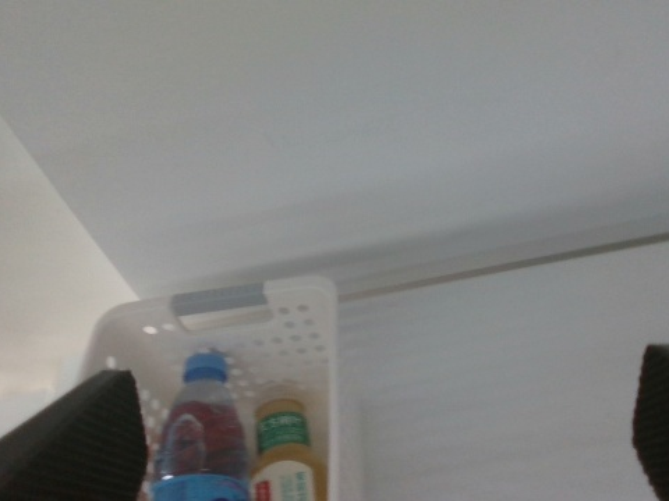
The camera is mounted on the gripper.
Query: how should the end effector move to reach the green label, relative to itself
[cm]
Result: left 6.5; down 23.7; forward 30.1
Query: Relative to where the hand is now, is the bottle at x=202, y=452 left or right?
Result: left
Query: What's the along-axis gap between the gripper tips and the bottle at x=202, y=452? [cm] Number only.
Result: 23.9
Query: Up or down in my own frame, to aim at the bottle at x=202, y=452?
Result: down
